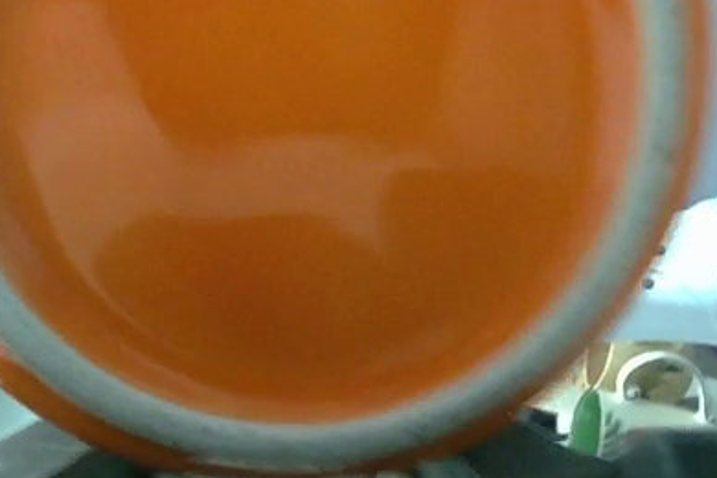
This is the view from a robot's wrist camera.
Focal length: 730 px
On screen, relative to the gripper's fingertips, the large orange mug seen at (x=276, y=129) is higher.
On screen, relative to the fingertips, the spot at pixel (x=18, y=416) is lower.
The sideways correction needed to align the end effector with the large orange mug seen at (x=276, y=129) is 2 millimetres left.
